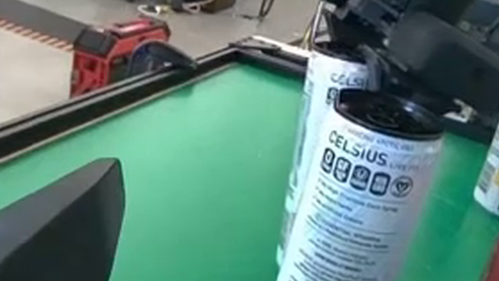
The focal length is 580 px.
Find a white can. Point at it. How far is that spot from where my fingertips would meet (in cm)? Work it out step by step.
Where the fingertips would meet: pixel (319, 185), depth ≈ 11.0 cm
White can: pixel (378, 149), depth ≈ 24.2 cm
Ahead = object depth − fingertip depth = 24.2 − 11.0 = 13.2 cm
Right of the fingertips ≈ 3.7 cm
Down from the fingertips ≈ 0.8 cm
Straight-line distance = √(ahead² + right² + down²) = √(13.2² + 3.7² + 0.8²) = 13.7 cm
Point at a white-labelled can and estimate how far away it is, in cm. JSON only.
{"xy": [335, 72], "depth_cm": 28.6}
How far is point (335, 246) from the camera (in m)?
0.26
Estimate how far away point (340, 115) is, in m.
0.25
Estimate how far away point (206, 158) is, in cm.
51.6
